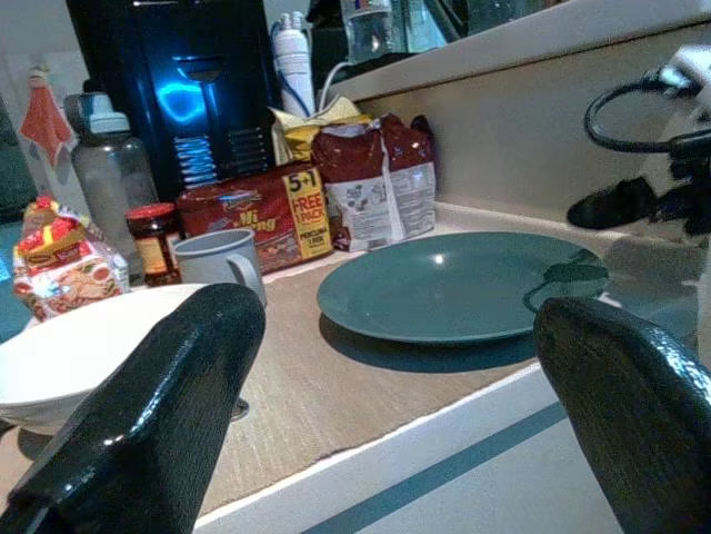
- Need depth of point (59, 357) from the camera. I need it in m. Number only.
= 0.322
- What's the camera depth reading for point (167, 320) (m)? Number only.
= 0.077
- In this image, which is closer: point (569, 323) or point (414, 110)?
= point (569, 323)
